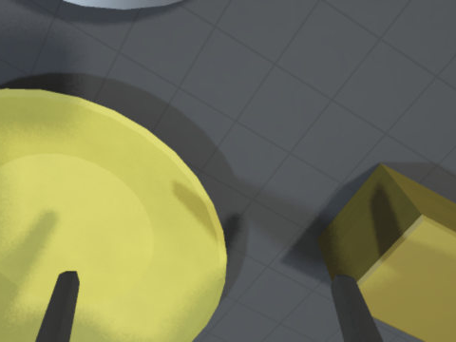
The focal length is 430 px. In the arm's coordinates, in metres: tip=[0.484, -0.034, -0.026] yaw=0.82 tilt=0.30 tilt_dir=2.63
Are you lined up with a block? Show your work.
Block: at (409, 257)
Where the gripper would land: (208, 197)
Gap right in the picture: about 0.075 m
Gap up in the picture: about -0.009 m
Picture right, in the arm's axes = (cos(yaw), sin(yaw)) = (cos(0.82), sin(0.82)) = (0.682, 0.731)
Picture up, in the arm's axes = (-sin(yaw), cos(yaw)) = (-0.731, 0.682)
Move = gap right * picture right + gap up * picture up = 0.075 * (0.682, 0.731) + (-0.009) * (-0.731, 0.682) = (0.058, 0.049) m
New position = tip + move = (0.484, -0.034) + (0.058, 0.049) = (0.542, 0.015) m
Length of the move = sqrt(0.058^2 + 0.049^2) = 0.076 m
Lined up (within 0.02 m)? 0.076 >= 0.02, so no
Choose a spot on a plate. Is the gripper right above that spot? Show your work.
Plate: at (45, 215)
Where the gripper would land: (208, 197)
Gap right in the picture: about -0.081 m
Gap up in the picture: about -0.026 m
Picture right, in the arm's axes = (cos(yaw), sin(yaw)) = (cos(0.82), sin(0.82)) = (0.682, 0.731)
Picture up, in the arm's axes = (-sin(yaw), cos(yaw)) = (-0.731, 0.682)
Move = gap right * picture right + gap up * picture up = -0.081 * (0.682, 0.731) + (-0.026) * (-0.731, 0.682) = (-0.036, -0.077) m
New position = tip + move = (0.484, -0.034) + (-0.036, -0.077) = (0.448, -0.111) m
Length of the move = sqrt((-0.036)^2 + (-0.077)^2) = 0.085 m
Lined up (within 0.02 m)? 0.085 >= 0.02, so no
